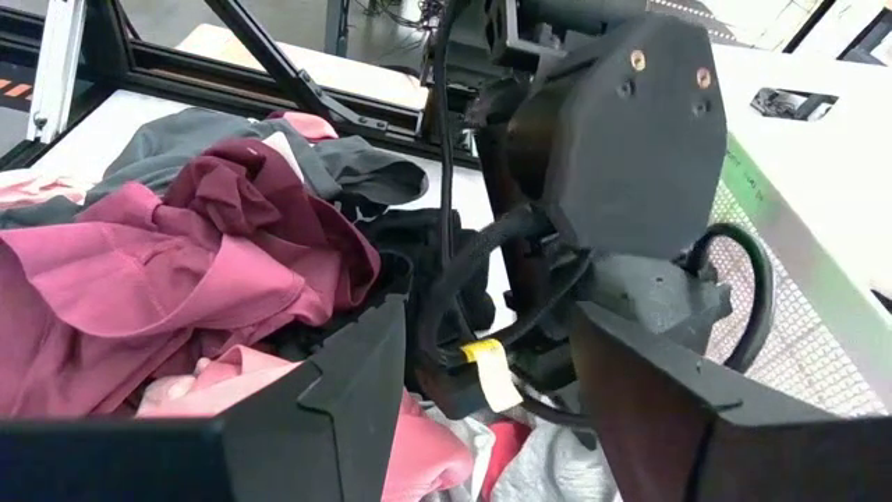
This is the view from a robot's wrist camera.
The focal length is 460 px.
Sliding the pink garment located at (159, 283) over to the pink-beige garment located at (29, 186) would move it in the image in this vertical direction: up.
On the horizontal axis of the image, the gripper is positioned relative to the pink-beige garment located at (29, 186) on the right.
Compared with the pink garment located at (159, 283), the jaws are further to the right in the image.
